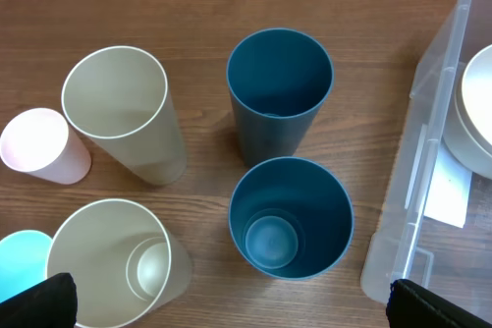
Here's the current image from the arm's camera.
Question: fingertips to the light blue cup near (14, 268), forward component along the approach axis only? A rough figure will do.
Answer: I'd say 7 inches.

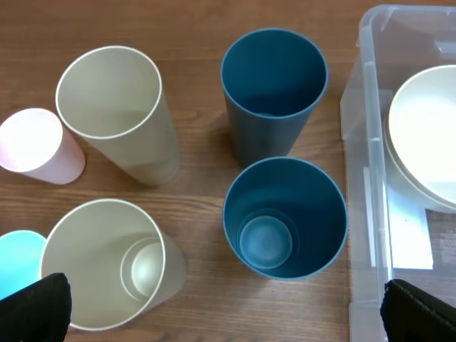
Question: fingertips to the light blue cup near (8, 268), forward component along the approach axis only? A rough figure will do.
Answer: I'd say 7 inches.

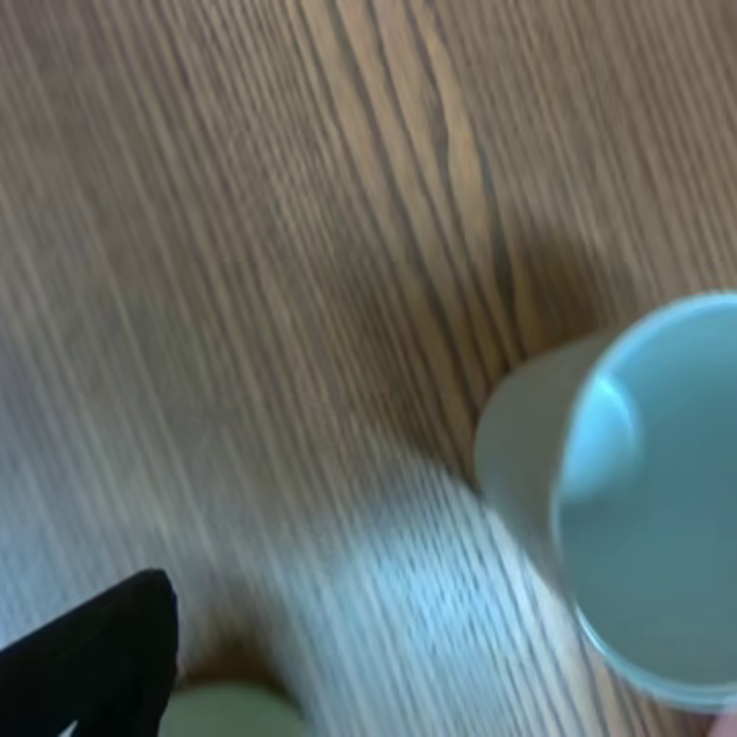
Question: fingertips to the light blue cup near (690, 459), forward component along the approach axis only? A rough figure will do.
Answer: I'd say 3 inches.

